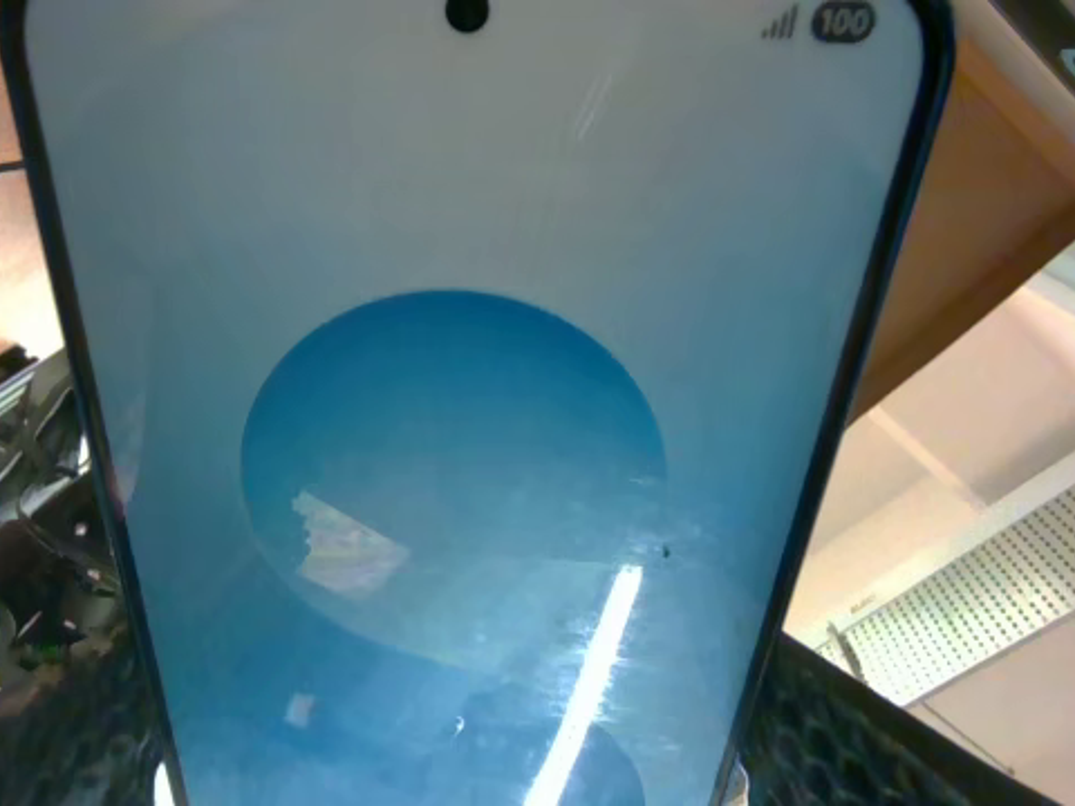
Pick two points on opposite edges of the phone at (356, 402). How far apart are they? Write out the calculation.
True span ≈ 7.8 cm
Opposite edges: (79, 402), (847, 402)
Apparent span = 847 − 79 = 768 px
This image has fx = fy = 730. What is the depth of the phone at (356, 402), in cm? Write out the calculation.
Distance from the camera = focal length × true span / apparent span = 730 × 7.8 / 768 = 7.4 cm
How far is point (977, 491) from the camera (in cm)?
272.7
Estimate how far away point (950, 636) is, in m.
2.855
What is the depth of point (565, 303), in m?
0.070
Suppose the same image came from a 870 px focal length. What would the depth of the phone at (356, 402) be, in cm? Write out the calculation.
Distance from the camera = focal length × true span / apparent span = 870 × 7.8 / 768 = 8.8 cm
